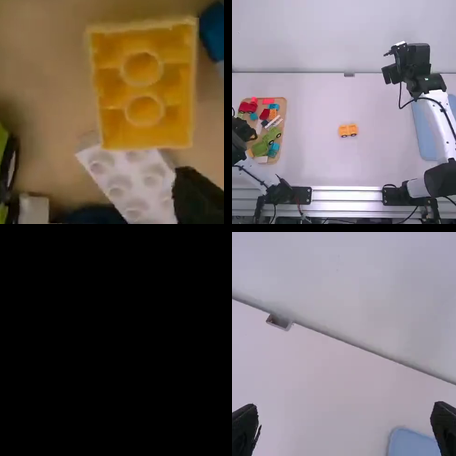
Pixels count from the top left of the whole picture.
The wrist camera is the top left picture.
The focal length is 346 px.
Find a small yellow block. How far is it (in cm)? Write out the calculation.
Location: (142, 84)
Opposite edges: (95, 90), (195, 81)
Size in the image = sqrt((195 - 95)**2 + (90 - 81)**2) = 100 px
Actual size ~ 3.3 cm
Distance = focal length * actual size / size in the image = 346 * 3.3 / 100 = 11.4 cm
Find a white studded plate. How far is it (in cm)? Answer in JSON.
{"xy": [133, 193], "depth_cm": 15.7}
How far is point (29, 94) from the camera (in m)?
0.149
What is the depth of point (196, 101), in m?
0.143
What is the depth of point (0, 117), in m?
0.157
